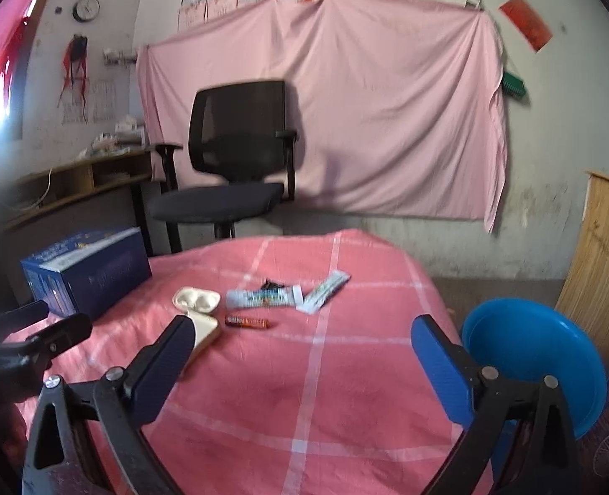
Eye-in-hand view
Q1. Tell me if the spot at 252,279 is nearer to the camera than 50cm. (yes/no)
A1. Yes

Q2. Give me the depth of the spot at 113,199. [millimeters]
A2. 1261mm

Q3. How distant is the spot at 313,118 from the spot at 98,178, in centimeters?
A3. 105.6cm

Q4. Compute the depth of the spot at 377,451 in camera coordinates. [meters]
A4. 0.111m

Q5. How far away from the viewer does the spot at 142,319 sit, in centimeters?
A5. 22.6cm

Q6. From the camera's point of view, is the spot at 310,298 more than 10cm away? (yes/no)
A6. Yes

